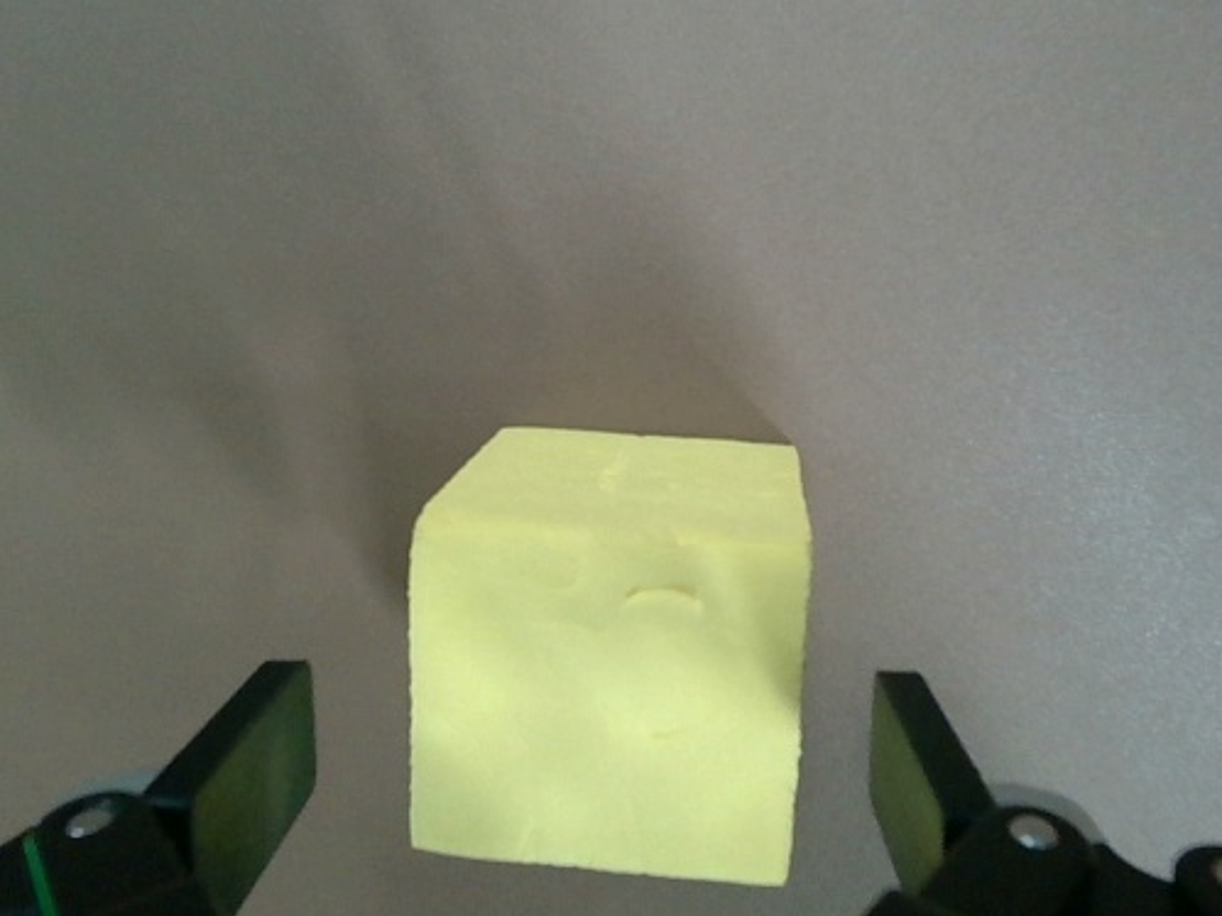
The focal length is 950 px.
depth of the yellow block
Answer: 5.8 inches
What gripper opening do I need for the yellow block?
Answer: 2.4 inches
